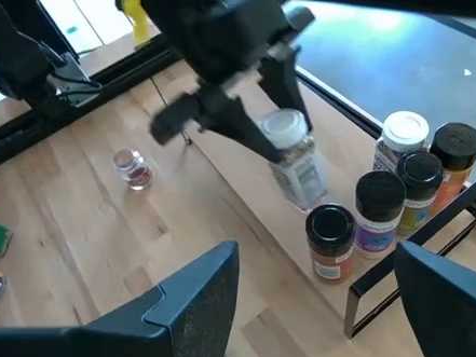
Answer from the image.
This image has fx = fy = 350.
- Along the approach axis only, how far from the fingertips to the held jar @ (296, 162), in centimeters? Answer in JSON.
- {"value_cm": 22.2}
